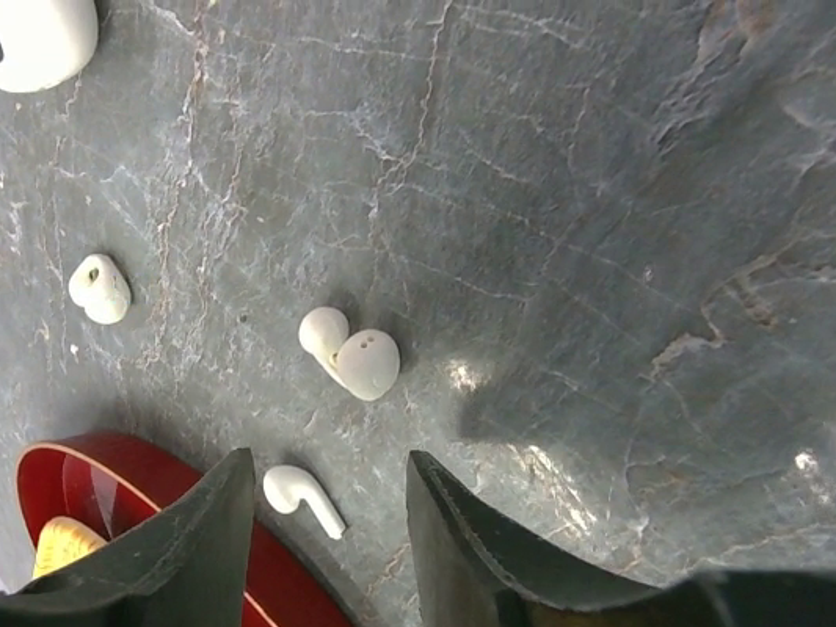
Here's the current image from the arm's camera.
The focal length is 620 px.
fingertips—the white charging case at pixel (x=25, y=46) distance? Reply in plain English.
Roughly 13.4 cm.
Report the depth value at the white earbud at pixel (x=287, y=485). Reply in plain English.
It's 19.9 cm away.
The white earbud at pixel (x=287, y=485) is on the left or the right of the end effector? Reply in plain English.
The white earbud at pixel (x=287, y=485)? left.
